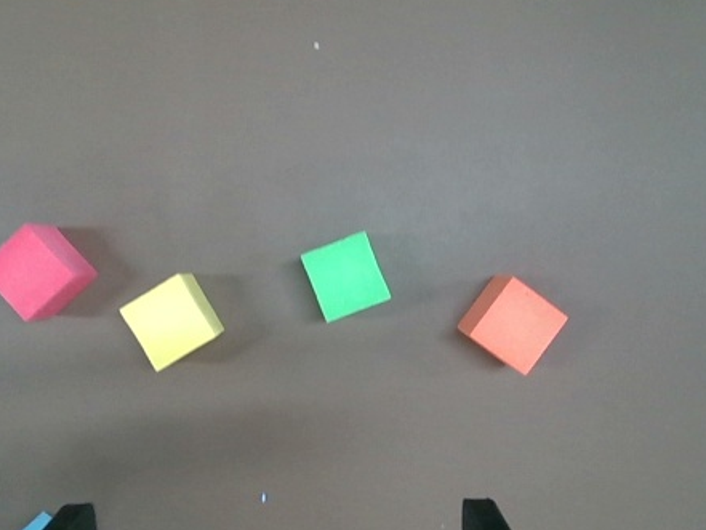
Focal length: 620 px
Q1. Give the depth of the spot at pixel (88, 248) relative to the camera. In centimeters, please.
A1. 57.6

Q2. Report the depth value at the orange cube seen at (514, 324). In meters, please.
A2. 0.526

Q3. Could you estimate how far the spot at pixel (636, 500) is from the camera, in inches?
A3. 23.2

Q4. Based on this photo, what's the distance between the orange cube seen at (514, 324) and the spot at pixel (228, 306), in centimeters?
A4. 25.9

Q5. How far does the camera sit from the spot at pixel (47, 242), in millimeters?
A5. 526

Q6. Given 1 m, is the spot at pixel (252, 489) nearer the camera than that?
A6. yes

